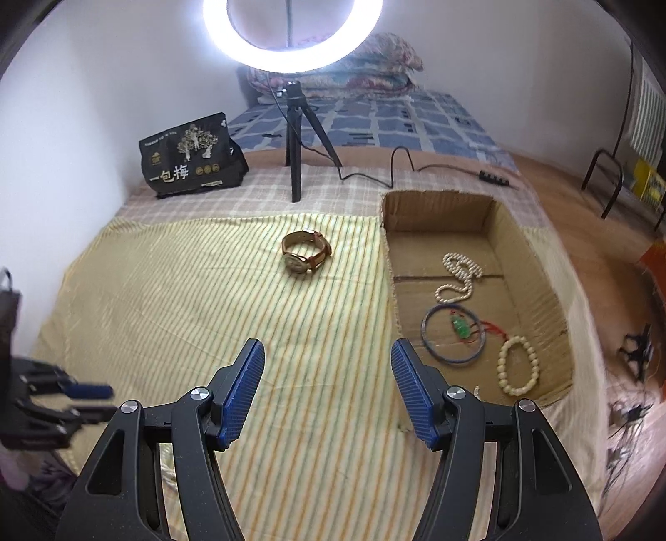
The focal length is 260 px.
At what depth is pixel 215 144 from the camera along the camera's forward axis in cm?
40.1

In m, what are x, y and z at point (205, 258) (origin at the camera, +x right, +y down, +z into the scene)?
(-0.174, -0.026, 0.336)

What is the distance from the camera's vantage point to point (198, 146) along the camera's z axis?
1.320 ft

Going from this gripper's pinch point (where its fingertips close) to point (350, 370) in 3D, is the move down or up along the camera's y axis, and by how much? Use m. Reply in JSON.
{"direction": "down", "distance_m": 0.051}

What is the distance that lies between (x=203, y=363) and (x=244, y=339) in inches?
2.11

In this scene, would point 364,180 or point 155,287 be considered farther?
point 364,180

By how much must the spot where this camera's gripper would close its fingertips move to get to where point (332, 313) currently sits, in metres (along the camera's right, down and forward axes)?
(0.004, 0.003, 0.137)

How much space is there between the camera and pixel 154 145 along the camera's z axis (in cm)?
39.7

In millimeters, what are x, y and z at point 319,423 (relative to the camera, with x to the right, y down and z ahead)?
(-7, 130, 200)

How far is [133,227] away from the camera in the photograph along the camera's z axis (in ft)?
1.348

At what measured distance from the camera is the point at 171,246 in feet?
1.187

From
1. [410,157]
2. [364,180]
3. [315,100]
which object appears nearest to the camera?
[364,180]

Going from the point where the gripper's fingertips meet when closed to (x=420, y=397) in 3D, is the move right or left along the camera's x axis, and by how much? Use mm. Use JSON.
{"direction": "right", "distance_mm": 30}

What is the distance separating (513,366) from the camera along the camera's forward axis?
7.81 inches

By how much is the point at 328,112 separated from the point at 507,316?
2.772 feet

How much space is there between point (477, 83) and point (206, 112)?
57.39 inches

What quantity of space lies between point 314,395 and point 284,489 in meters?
0.095

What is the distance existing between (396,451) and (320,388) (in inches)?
3.62

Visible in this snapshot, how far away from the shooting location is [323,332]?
0.835ft

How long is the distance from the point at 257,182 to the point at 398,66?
822 millimetres

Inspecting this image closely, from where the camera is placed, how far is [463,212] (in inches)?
11.77

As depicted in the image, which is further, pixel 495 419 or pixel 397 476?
pixel 397 476

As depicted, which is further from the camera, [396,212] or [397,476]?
[396,212]

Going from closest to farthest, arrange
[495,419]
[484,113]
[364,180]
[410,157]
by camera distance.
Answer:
1. [495,419]
2. [364,180]
3. [410,157]
4. [484,113]

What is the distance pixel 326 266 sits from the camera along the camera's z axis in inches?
12.16

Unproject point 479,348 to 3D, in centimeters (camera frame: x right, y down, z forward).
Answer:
(15.1, 7.2, 21.6)

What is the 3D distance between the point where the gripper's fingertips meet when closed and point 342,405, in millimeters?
112
